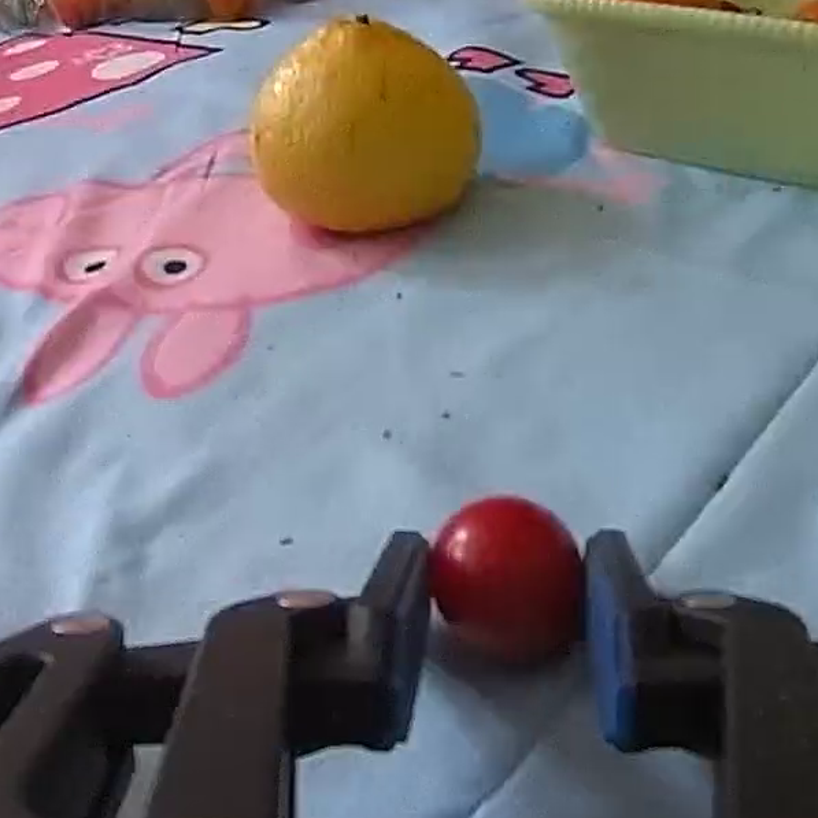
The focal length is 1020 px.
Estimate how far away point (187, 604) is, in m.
0.14
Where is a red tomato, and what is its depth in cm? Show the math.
Location: (503, 569)
Opposite edges: (506, 496), (506, 663)
Size in pixels = 663 − 496 = 167 px
Physical size ≈ 2.0 cm
Distance = focal length × physical size ÷ size in pixels = 1020 × 2.0 ÷ 167 = 12.2 cm
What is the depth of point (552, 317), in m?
0.20
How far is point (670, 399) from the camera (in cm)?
17.3
